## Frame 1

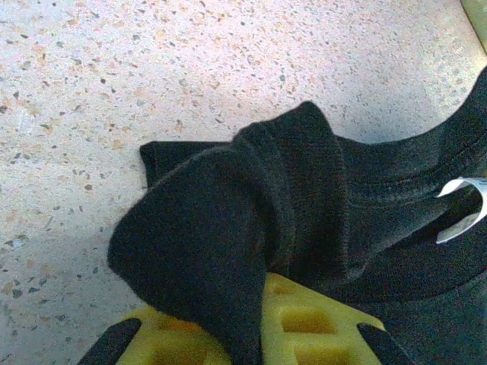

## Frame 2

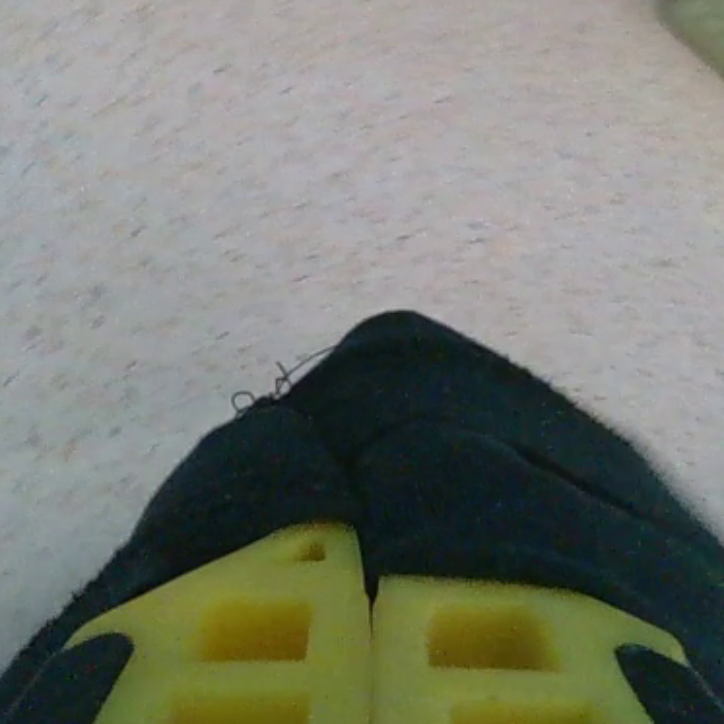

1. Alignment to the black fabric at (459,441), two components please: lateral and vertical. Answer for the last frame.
10 millimeters right, then 15 millimeters up
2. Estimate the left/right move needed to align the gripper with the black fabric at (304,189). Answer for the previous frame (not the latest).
18 millimeters right
